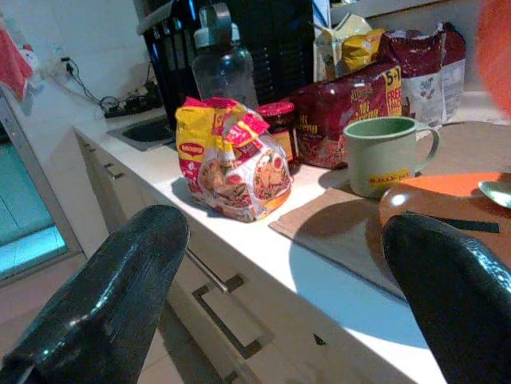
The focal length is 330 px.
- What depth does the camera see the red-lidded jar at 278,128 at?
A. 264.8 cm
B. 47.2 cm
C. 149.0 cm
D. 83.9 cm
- B
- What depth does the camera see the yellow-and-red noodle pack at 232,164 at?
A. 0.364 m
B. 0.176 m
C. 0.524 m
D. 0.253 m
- A
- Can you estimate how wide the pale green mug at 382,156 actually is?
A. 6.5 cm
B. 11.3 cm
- B
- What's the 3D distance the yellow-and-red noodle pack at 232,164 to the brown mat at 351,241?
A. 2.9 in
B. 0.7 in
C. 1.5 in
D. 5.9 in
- D
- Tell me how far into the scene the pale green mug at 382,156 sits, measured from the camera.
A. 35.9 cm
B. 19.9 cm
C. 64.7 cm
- A
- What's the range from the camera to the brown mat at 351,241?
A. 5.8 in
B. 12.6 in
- B
